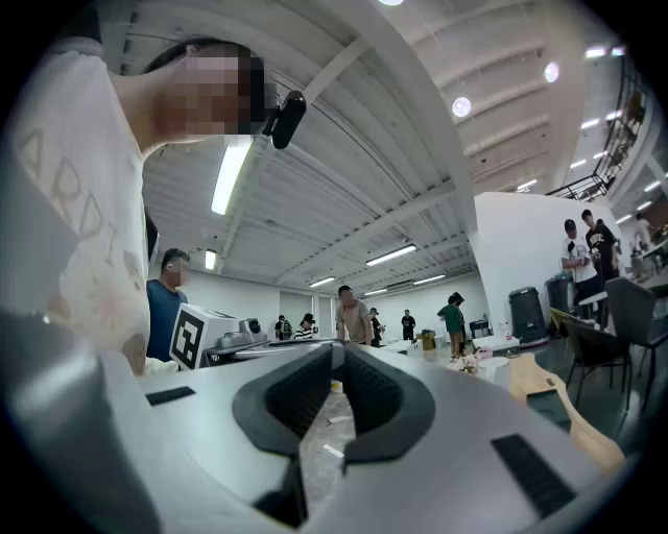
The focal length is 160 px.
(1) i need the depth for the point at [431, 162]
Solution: 160 cm.
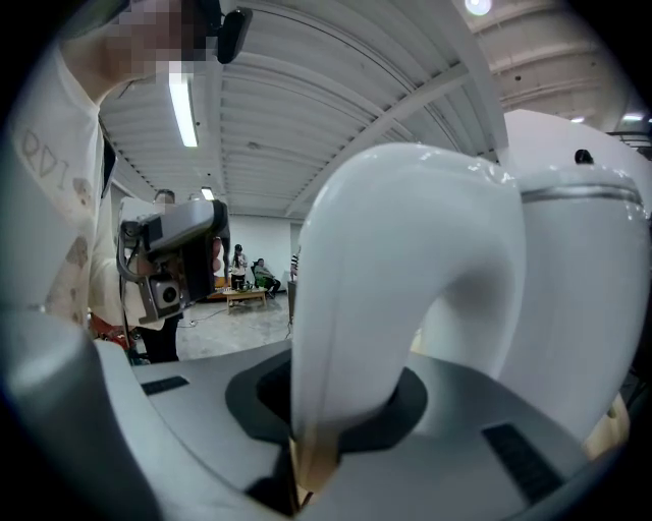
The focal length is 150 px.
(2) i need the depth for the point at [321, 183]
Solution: 312 cm.
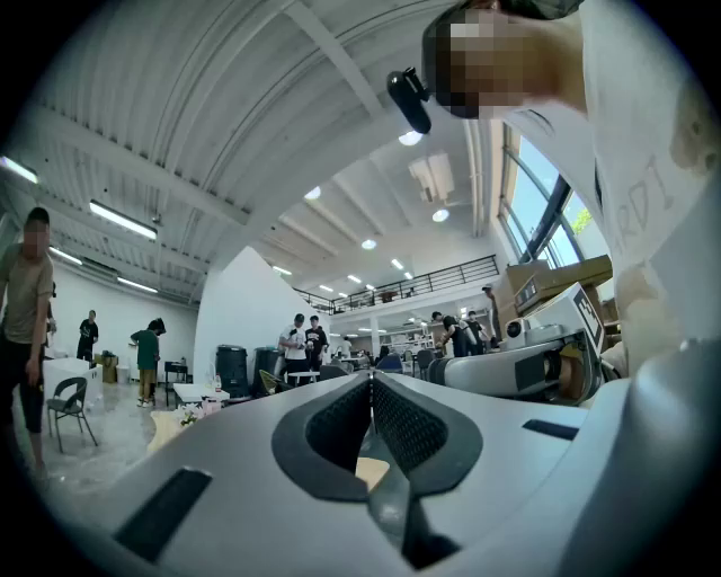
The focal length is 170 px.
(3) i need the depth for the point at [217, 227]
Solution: 204 cm.
